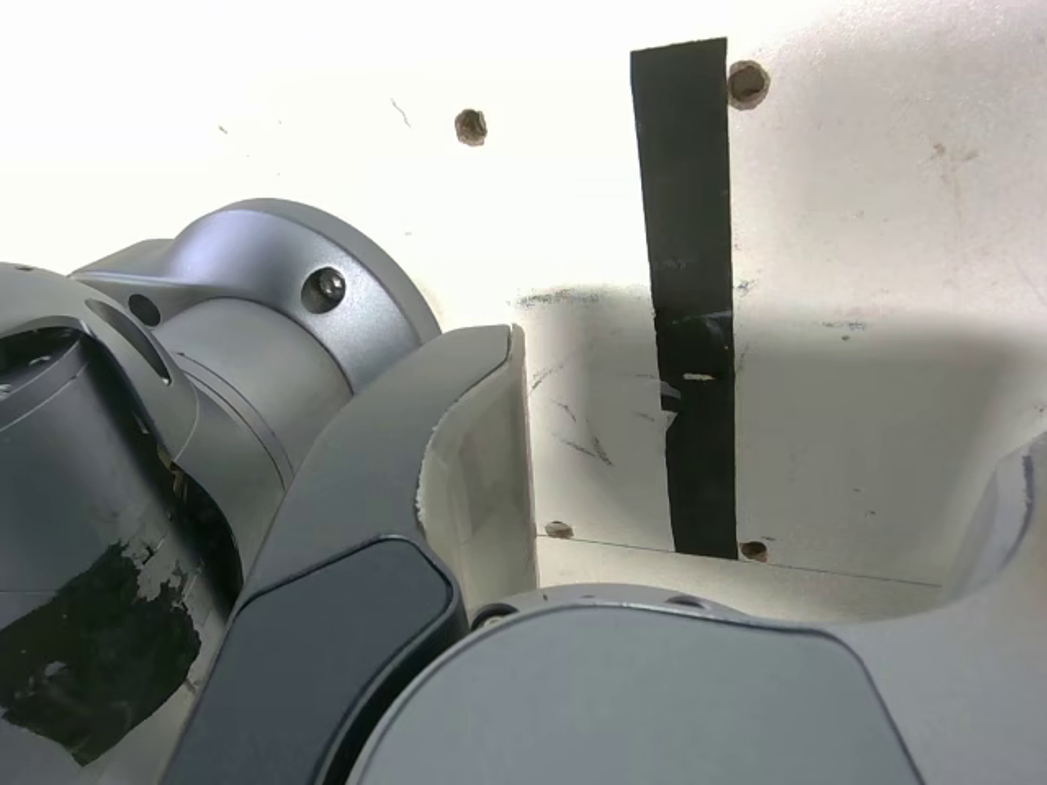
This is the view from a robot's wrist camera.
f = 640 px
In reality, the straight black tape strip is 20 mm wide.
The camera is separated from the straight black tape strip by 162 mm.
